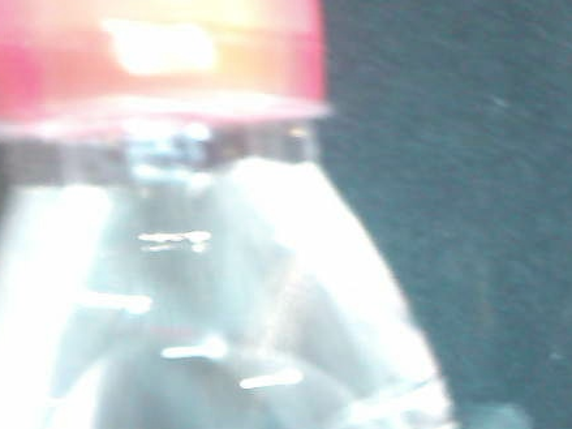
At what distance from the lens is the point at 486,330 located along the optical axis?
0.348 ft

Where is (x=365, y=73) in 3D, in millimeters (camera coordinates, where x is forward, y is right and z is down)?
(104, 14, -25)

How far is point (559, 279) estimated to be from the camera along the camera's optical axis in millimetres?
103

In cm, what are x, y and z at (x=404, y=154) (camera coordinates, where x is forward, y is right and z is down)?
(10.5, 2.1, -1.1)

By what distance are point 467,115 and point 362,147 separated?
0.019 metres

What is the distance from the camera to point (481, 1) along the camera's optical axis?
0.326ft

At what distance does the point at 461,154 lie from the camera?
10.3 centimetres

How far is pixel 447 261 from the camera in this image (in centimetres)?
10.6

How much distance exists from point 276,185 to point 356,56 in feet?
0.088

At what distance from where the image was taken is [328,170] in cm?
10.7

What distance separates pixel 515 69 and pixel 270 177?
0.153ft

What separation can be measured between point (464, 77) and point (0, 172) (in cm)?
8.7

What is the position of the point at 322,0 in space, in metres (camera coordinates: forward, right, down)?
(0.104, 0.006, -0.037)

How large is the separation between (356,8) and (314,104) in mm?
18

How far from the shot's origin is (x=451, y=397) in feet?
0.356

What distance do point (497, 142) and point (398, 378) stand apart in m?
0.046

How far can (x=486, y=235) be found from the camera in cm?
10.4

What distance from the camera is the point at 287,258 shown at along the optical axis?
109 millimetres
